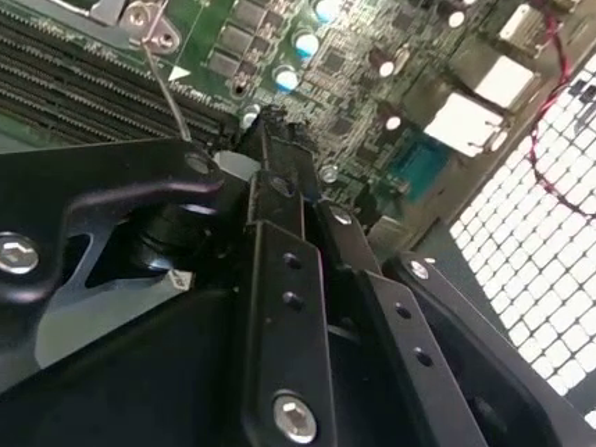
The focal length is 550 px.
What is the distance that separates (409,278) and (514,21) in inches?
4.59

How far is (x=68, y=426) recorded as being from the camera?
5.7cm

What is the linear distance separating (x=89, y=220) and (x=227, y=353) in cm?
3.1

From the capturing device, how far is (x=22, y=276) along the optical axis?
0.065m

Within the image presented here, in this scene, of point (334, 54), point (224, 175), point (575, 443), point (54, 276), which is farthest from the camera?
point (334, 54)

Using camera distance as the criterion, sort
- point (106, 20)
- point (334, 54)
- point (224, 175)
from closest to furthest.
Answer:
point (224, 175)
point (106, 20)
point (334, 54)

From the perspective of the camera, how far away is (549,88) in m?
0.184

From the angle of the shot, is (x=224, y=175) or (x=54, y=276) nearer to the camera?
(x=54, y=276)

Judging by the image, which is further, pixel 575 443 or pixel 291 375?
pixel 575 443

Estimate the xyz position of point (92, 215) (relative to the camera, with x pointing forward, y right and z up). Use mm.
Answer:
(86, -33, 1)

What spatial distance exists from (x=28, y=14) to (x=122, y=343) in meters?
0.157

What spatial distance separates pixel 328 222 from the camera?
121mm

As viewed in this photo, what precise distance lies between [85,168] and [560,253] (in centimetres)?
13.0

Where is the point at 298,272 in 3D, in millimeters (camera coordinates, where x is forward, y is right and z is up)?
(91, 0, -8)

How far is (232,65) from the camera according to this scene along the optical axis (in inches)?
7.60

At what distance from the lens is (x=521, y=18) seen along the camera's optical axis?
7.34 inches

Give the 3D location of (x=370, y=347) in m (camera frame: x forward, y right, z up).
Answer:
(0.090, 0.011, -0.019)

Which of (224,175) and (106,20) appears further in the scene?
(106,20)

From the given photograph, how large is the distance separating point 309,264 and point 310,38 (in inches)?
4.60

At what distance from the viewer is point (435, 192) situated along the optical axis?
21.8cm

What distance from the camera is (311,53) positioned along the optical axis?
190 millimetres

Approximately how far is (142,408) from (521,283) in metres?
0.134

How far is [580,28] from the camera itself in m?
0.179
